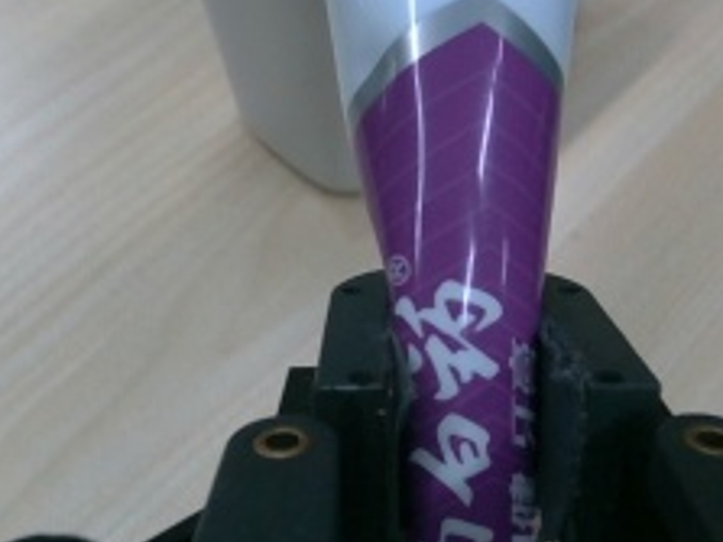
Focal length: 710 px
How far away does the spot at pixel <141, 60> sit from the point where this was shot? 28.2cm
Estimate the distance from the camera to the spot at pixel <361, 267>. 23.5cm
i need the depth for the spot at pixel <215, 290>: 23.2cm
